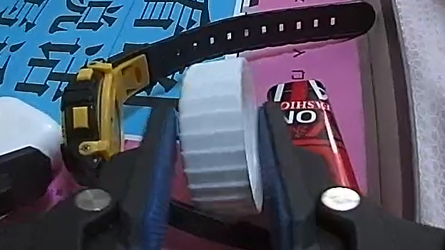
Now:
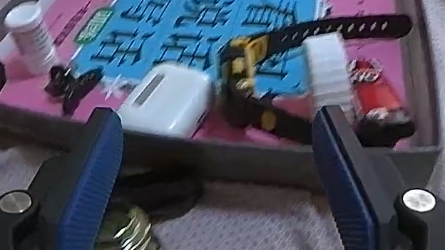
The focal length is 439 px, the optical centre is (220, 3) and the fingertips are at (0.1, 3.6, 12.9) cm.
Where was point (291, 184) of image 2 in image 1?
out of view
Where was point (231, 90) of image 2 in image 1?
[72, 153]
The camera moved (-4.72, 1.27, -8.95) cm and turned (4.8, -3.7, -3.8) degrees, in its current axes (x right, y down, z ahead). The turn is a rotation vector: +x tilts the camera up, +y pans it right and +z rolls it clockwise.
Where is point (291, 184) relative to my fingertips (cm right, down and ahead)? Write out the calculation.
Match in image 1: out of view, so can't triangulate
Depth by eye ≈ 20.2 cm
Right of the camera ≈ 3.5 cm
Down from the camera ≈ 9.0 cm
Offset = (right, down, depth) - fingertips = (3.5, 9.0, 20.2) - (0.1, 3.6, 12.9) = (3.4, 5.4, 7.3) cm
If I closed now, would that point be between the fingertips? no
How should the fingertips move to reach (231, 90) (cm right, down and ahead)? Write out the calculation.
Match in image 1: (72, 153)
Lens distortion: large, but it has little effect on this depth
Without the rotation = (72, 153) rotated by (-4.8, 3.7, 3.8) degrees = (88, 182)
Disparity in x = 88 - 231 = -143 px
Pixels from centre = 88 - 220 = -132 px
Depth = (focal length * move right - pixels from centre * move ahead) / disparity = (439 * (-4.72) - (-132) * (-8.95)) / (-143) = (-2072.08 - 1181.4) / (-143) = -3253.48 / (-143) = 22.8 cm
Right of the camera = (x - centre x) * depth / focal length = (231 - 220) * 22.8 / 439 = 0.6 cm
Down from the camera = (y - centre y) * depth / focal length = (90 - 3) * 22.8 / 439 = 4.5 cm
Offset = (right, down, depth) - fingertips = (0.6, 4.5, 22.8) - (0.1, 3.6, 12.9) = (0.5, 0.9, 9.9) cm
If I closed now, would that point be between the fingertips? no
